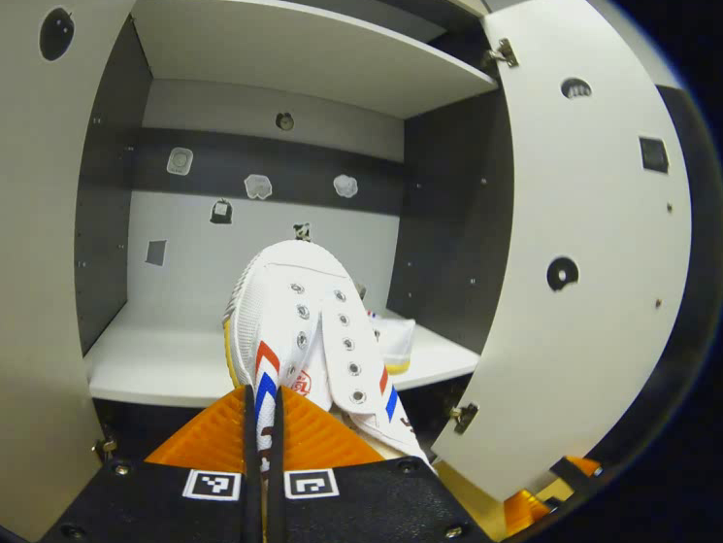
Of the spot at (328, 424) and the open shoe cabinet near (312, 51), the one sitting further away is the open shoe cabinet near (312, 51).
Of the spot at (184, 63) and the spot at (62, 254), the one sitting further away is the spot at (184, 63).
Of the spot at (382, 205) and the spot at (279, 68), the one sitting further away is the spot at (382, 205).
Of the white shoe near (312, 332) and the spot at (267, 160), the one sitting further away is the spot at (267, 160).
